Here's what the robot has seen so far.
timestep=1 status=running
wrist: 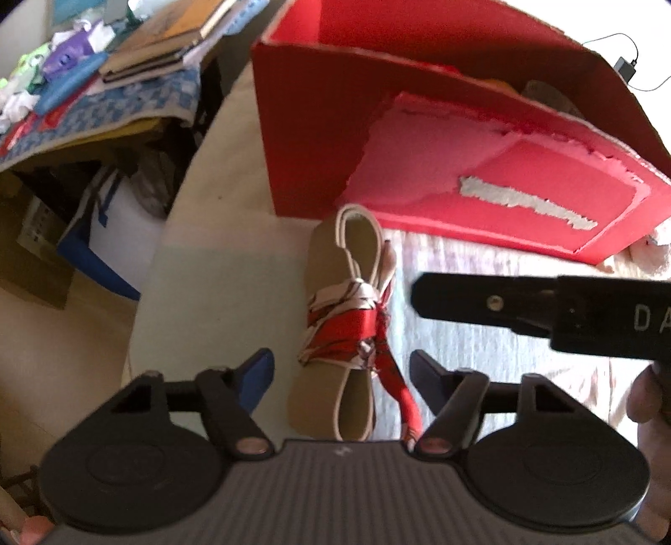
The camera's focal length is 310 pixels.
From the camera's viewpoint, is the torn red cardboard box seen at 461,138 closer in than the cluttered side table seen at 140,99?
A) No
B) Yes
B)
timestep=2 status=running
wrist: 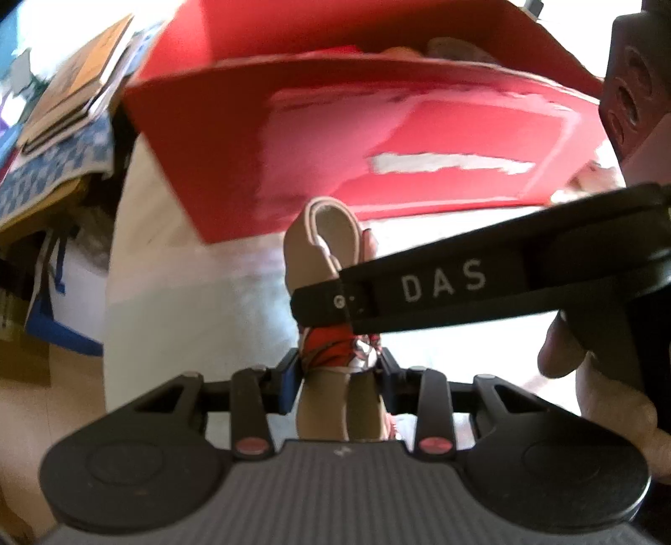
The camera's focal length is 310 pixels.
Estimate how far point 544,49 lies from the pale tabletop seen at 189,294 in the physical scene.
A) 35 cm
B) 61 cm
A)
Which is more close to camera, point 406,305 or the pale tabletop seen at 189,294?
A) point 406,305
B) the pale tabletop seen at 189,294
A)
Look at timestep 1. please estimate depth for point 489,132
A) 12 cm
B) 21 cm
A)
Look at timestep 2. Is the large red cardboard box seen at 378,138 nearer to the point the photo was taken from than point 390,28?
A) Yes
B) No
A)
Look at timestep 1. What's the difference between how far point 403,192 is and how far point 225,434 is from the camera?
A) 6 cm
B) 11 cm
B)
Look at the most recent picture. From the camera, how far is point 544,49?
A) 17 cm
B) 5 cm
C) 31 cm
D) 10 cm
A)
